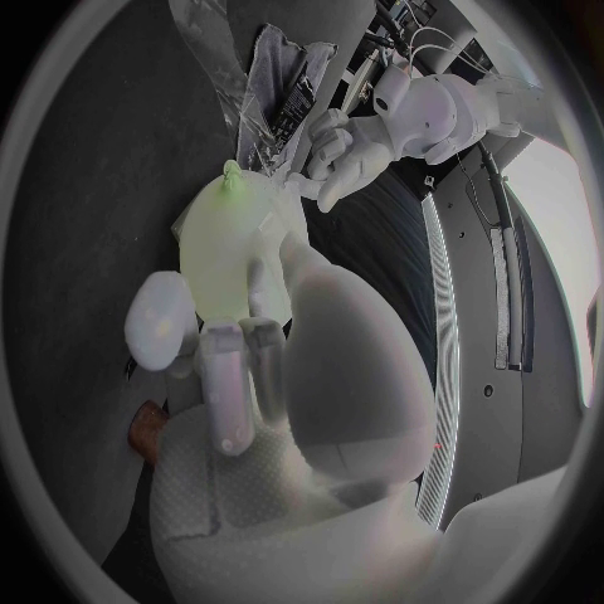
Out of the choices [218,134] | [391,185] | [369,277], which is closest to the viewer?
[218,134]

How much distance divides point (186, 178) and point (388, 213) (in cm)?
157.1

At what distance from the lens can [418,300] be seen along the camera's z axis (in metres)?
1.121

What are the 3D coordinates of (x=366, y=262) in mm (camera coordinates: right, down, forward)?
(455, -202, 1038)

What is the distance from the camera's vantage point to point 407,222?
1378 mm

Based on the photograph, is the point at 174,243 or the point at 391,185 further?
the point at 391,185

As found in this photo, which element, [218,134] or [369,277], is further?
[369,277]

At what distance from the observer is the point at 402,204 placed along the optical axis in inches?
57.23

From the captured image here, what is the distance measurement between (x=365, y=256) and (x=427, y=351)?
0.727 metres

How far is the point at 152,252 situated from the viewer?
13.8 cm

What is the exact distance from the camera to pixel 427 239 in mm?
1444

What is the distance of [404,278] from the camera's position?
112.8 cm

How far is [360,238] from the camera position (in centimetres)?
108.2

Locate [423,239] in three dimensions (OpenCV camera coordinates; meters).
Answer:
(1.292, -0.502, 1.406)

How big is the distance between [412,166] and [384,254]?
4.612ft

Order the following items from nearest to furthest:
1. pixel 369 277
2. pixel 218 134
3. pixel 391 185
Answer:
pixel 218 134, pixel 369 277, pixel 391 185

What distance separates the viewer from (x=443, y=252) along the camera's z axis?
4.003 feet

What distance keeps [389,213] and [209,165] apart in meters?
1.555

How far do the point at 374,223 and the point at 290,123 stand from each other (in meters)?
1.146

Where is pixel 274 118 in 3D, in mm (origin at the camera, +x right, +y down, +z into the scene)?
(-34, -226, 203)

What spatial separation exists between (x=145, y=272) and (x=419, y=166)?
2.536 meters

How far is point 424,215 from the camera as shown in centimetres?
159.9
